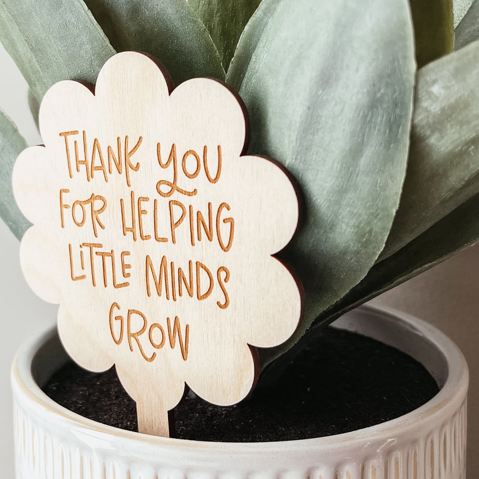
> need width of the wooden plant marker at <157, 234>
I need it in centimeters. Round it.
8 centimeters
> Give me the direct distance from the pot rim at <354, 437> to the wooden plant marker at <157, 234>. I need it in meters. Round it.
0.07 meters
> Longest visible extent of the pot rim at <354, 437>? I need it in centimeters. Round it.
11 centimeters
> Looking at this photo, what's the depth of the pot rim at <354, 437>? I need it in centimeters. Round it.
23 centimeters
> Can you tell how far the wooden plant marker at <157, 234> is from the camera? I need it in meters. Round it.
0.25 meters
